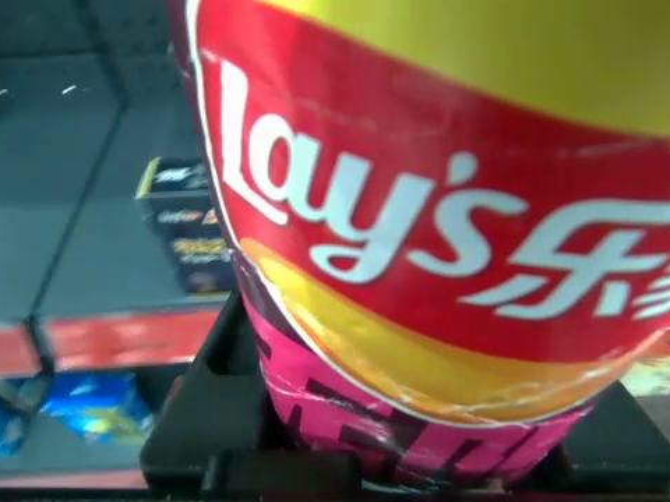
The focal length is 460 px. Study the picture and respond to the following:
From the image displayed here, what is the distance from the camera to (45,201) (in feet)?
1.408

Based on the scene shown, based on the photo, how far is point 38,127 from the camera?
0.496m

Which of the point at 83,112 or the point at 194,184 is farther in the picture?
the point at 83,112

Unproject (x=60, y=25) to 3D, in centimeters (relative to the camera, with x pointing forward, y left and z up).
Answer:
(47.3, 27.9, 23.0)

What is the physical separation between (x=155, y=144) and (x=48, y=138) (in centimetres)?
11.7

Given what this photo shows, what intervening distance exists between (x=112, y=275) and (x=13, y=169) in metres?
0.191

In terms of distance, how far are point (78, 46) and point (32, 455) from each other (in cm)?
57.6

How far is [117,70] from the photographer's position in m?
0.506

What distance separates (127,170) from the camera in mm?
450

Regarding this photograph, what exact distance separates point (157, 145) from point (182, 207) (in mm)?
221

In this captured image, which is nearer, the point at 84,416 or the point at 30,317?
the point at 30,317

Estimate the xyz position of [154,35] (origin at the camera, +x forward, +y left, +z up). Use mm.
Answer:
(481, 189, 225)

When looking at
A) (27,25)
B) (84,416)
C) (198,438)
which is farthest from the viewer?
(84,416)

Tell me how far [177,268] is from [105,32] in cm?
30.8

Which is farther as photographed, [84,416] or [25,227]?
[84,416]

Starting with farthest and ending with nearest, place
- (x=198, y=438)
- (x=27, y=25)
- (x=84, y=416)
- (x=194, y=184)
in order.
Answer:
(x=84, y=416) → (x=27, y=25) → (x=194, y=184) → (x=198, y=438)

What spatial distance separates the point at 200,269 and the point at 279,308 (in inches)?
11.28

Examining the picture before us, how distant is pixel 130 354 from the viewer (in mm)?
362

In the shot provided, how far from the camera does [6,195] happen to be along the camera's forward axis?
435 mm

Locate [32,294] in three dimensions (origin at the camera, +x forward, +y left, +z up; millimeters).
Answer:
(366, 238, -35)

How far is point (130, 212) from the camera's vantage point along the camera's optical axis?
415 millimetres

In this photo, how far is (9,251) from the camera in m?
0.393

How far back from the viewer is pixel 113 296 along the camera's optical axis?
0.359m
